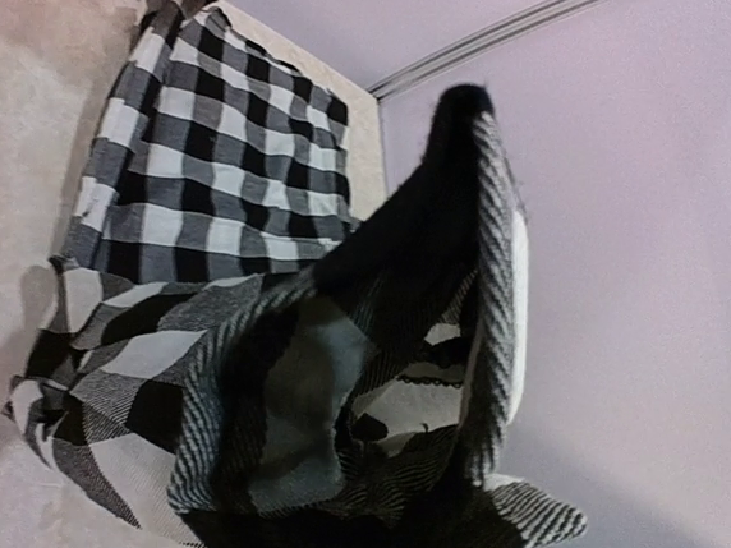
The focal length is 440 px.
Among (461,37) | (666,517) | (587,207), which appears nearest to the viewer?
(666,517)

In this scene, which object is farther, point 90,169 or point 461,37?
point 461,37

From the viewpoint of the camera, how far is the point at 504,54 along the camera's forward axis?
2.217ft

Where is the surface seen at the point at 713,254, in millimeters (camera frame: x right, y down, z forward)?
(439, -23, 428)

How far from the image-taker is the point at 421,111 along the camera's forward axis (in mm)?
772

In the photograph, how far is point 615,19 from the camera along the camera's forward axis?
1.800 feet

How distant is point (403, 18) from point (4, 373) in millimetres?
749

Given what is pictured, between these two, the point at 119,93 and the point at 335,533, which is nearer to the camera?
the point at 335,533

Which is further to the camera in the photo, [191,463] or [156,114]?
[156,114]

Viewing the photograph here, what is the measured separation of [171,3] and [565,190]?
0.55m

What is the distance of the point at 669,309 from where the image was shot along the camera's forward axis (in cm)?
45.7

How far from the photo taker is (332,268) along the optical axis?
7.1 centimetres

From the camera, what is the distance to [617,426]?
470mm

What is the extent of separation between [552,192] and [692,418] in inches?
14.46

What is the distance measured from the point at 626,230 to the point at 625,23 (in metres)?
0.35

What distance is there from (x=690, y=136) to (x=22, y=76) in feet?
2.60

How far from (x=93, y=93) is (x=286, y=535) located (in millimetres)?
459

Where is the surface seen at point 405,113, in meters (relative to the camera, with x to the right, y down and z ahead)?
(0.078, -0.308, 0.795)

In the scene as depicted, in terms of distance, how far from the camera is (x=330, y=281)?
71 mm

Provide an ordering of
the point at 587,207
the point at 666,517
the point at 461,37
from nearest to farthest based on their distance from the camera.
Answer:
the point at 666,517
the point at 587,207
the point at 461,37

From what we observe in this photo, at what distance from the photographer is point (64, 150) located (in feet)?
1.09

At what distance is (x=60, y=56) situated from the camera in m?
0.33

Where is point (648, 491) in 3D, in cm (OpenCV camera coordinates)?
(35.7, 27.3, 42.2)
